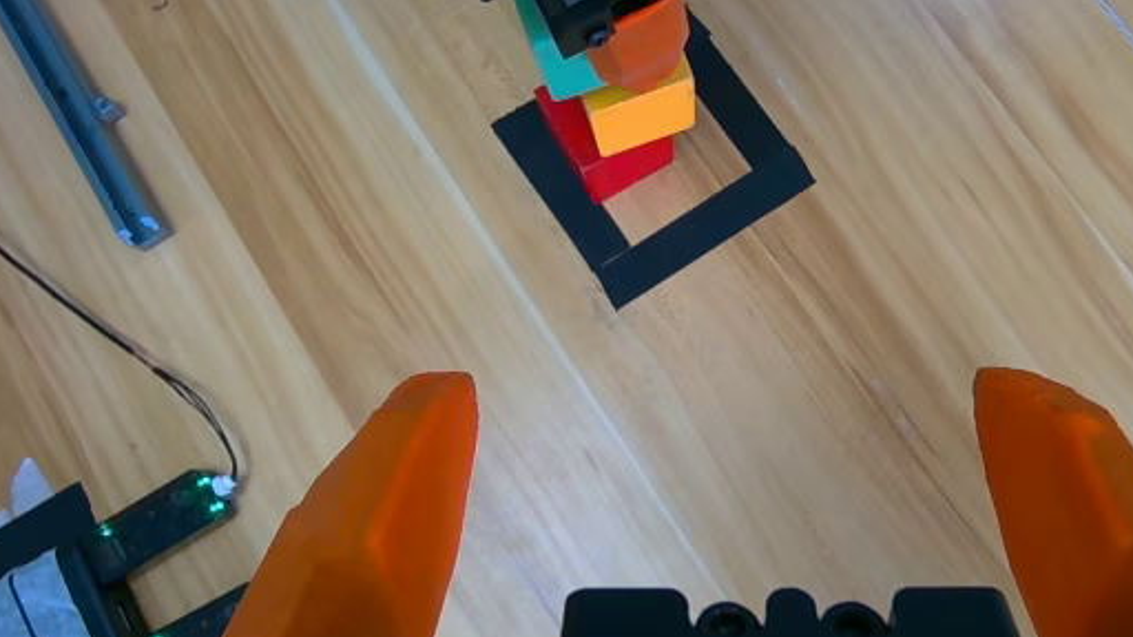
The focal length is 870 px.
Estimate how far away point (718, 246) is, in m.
0.37
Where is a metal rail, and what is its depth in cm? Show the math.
Location: (71, 82)
Edges: (35, 85), (81, 59)
Apparent span = √((81 - 35)² + (85 - 59)²) = 53 px
Physical span ≈ 2.4 cm
Distance from the camera = focal length × physical span / apparent span = 870 × 2.4 / 53 = 39.4 cm
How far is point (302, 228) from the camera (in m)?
0.38
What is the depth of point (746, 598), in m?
0.35
